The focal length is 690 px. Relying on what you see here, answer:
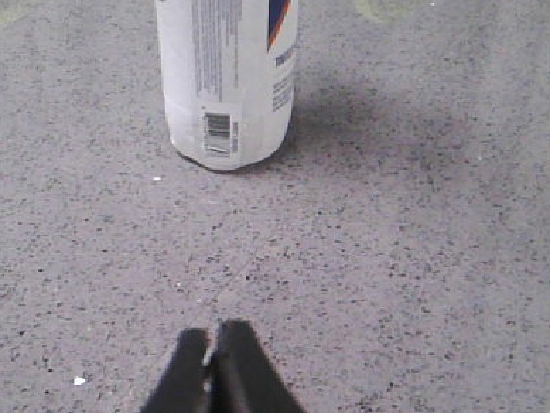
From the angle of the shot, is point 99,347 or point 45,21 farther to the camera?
point 45,21

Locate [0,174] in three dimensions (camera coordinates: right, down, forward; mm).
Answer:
(-155, -18, 382)

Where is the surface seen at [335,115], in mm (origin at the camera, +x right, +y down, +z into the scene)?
(38, -57, 438)

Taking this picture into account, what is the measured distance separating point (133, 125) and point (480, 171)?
0.671ft

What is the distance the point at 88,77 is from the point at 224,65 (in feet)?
0.506

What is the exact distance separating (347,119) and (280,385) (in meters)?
0.353

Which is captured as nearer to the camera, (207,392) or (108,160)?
(207,392)

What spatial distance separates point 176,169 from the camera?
1.289 feet

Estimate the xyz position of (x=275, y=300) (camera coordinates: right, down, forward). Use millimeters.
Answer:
(0, 44, 328)

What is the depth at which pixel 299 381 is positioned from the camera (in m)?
0.298

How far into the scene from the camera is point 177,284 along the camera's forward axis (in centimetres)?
33.1

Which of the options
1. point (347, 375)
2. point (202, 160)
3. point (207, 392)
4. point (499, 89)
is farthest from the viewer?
point (499, 89)

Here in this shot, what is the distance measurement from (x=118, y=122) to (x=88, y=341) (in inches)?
6.43

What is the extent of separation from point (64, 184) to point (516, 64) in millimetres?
315

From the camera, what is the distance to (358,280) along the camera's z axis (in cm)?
34.0

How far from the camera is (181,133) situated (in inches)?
14.96

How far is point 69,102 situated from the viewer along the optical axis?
1.430 ft

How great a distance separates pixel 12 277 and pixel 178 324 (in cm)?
8.7

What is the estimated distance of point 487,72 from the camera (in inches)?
19.00

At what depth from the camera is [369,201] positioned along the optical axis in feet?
1.253

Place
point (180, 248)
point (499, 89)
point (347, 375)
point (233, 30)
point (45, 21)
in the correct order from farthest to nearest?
point (45, 21) > point (499, 89) > point (180, 248) > point (233, 30) > point (347, 375)

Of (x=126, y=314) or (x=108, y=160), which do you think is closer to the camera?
(x=126, y=314)

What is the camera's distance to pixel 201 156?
1.276ft
